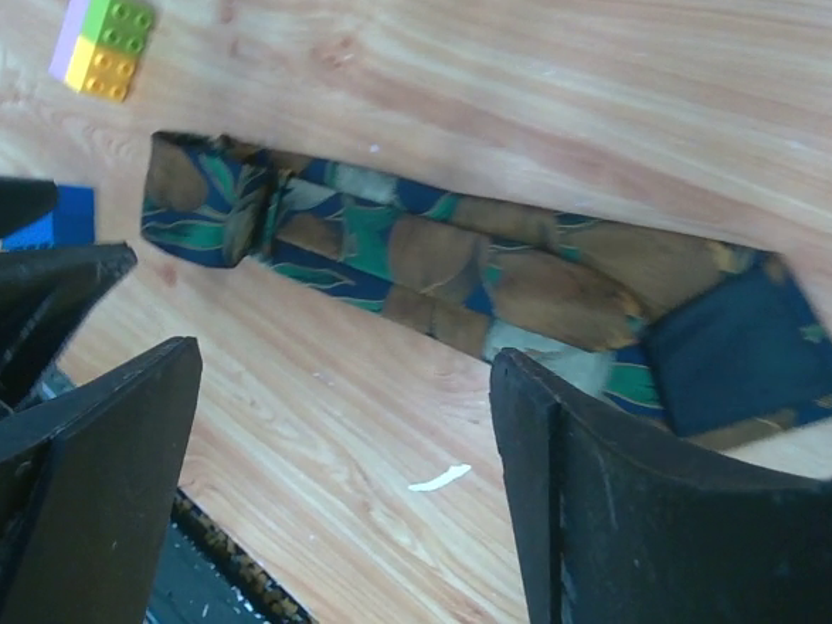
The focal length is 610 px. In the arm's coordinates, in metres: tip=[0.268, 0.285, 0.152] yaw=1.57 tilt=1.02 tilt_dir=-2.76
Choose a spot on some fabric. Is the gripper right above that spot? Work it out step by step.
Fabric: pixel (493, 273)
Spot straight below the gripper: (516, 331)
Error right in the image ≈ -0.004 m
Error up in the image ≈ 0.025 m
Image right, in the arm's axes = (cos(yaw), sin(yaw)) = (cos(1.57), sin(1.57)) = (0.001, 1.000)
Image up, in the arm's axes = (-sin(yaw), cos(yaw)) = (-1.000, 0.001)
Move = error right × image right + error up × image up = -0.004 × (0.001, 1.000) + 0.025 × (-1.000, 0.001) = (-0.025, -0.004) m
Goal = tip + move = (0.268, 0.285) + (-0.025, -0.004) = (0.243, 0.281) m
Distance to move = √((-0.025)² + (-0.004)²) = 0.025 m
Lined up (within 0.02 m)? 0.025 ≥ 0.02, so no
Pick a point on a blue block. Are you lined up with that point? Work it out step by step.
Blue block: pixel (64, 227)
Spot straight below the gripper: (516, 331)
Error right in the image ≈ -0.297 m
Error up in the image ≈ 0.064 m
Image right, in the arm's axes = (cos(yaw), sin(yaw)) = (cos(1.57), sin(1.57)) = (0.001, 1.000)
Image up, in the arm's axes = (-sin(yaw), cos(yaw)) = (-1.000, 0.001)
Move = error right × image right + error up × image up = -0.297 × (0.001, 1.000) + 0.064 × (-1.000, 0.001) = (-0.064, -0.297) m
Goal = tip + move = (0.268, 0.285) + (-0.064, -0.297) = (0.204, -0.012) m
Distance to move = √((-0.064)² + (-0.297)²) = 0.304 m
Lined up (within 0.02 m)? 0.304 ≥ 0.02, so no
